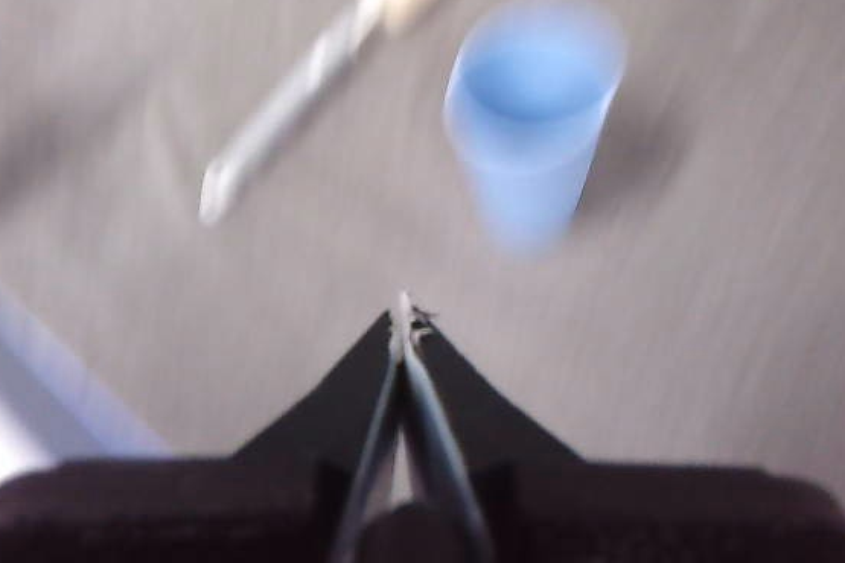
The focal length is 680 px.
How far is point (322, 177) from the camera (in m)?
0.472
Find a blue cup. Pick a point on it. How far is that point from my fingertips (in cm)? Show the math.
Where the fingertips would meet: pixel (402, 328), depth ≈ 13.4 cm
Blue cup: pixel (538, 69), depth ≈ 36.9 cm
Forward = object depth - fingertip depth = 36.9 - 13.4 = 23.5 cm
Right of the fingertips ≈ 7.3 cm
Down from the fingertips ≈ -9.4 cm
Straight-line distance = √(forward² + right² + down²) = √(23.5² + 7.3² + (-9.4)²) = 26.3 cm
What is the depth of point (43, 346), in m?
0.436
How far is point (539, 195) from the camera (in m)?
0.349
